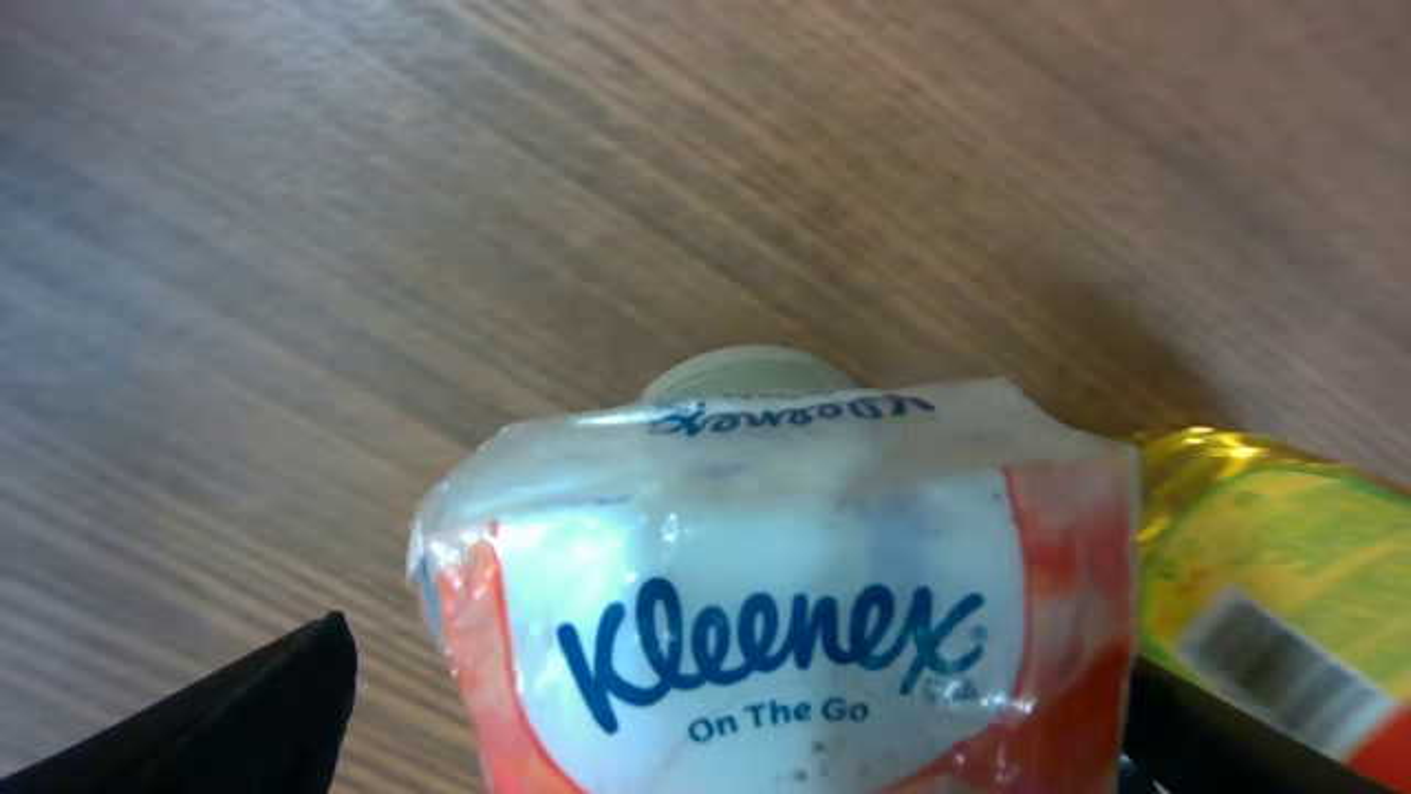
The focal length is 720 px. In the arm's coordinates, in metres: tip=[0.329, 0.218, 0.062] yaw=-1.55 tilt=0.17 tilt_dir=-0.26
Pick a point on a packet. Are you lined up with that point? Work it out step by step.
Packet: pixel (1275, 530)
Spot straight below the gripper: (684, 462)
Gap right in the image ~ 0.106 m
Gap up in the image ~ 0.002 m
Image right, in the arm's axes = (cos(yaw), sin(yaw)) = (cos(-1.55), sin(-1.55)) = (0.021, -1.000)
Image up, in the arm's axes = (-sin(yaw), cos(yaw)) = (1.000, 0.021)
Move = gap right * image right + gap up * image up = 0.106 * (0.021, -1.000) + 0.002 * (1.000, 0.021) = (0.004, -0.106) m
New position = tip + move = (0.329, 0.218) + (0.004, -0.106) = (0.333, 0.112) m
Length of the move = sqrt(0.004**2 + (-0.106)**2) = 0.106 m
Lined up (within 0.02 m)? 0.106 >= 0.02, so no
